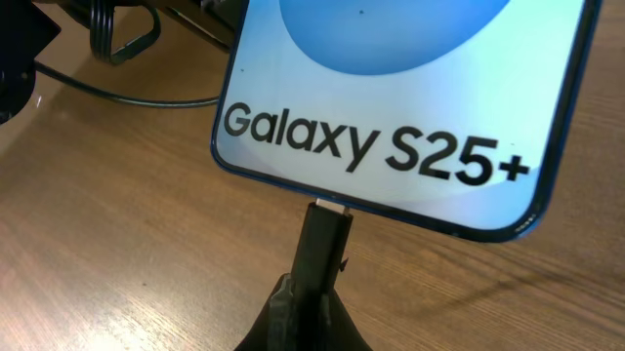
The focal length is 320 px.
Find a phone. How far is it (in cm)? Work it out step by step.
Location: (397, 101)
Edge pixels: (236, 41), (567, 128)
Size in pixels = sqrt((567 - 236)^2 + (128 - 41)^2) = 342 px
Real size: about 7.6 cm
Depth = focal length * real size / size in pixels = 320 * 7.6 / 342 = 7.1 cm
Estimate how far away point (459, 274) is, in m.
0.267
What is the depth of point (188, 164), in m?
0.435
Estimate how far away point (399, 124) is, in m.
0.064
